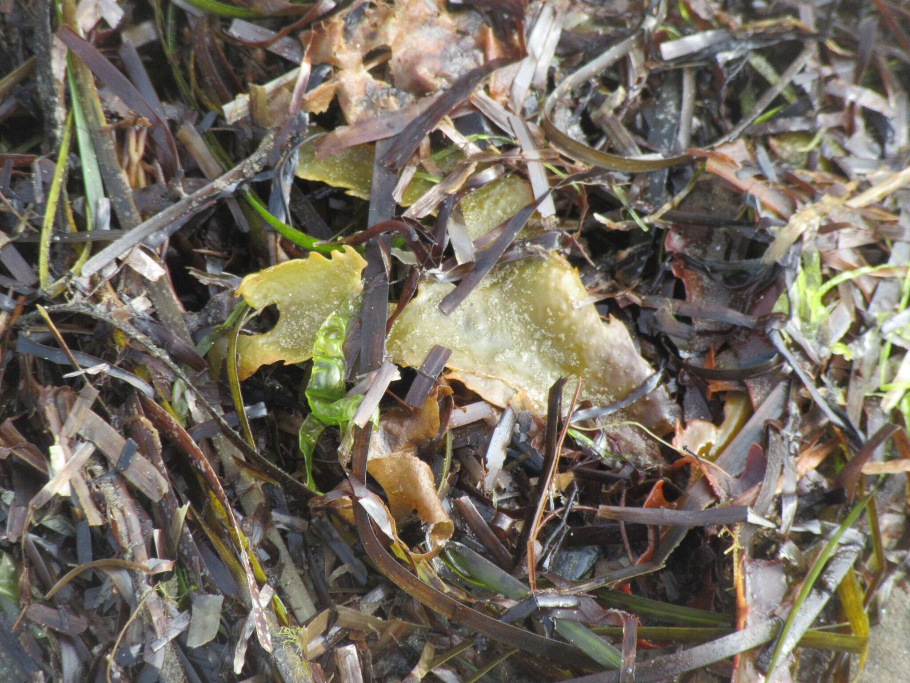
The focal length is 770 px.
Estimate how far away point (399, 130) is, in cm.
22.1
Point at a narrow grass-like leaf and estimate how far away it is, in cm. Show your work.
Position in the image: (720, 632)
Opposite edges: (592, 629), (864, 643)
Size in the image = √((864 − 592)² + (643 − 629)²) = 272 px
Physical size ≈ 7.2 cm
Distance from the camera = focal length × physical size / size in the image = 770 × 7.2 / 272 = 20.4 cm
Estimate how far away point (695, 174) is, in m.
0.24
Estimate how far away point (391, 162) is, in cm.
21.7
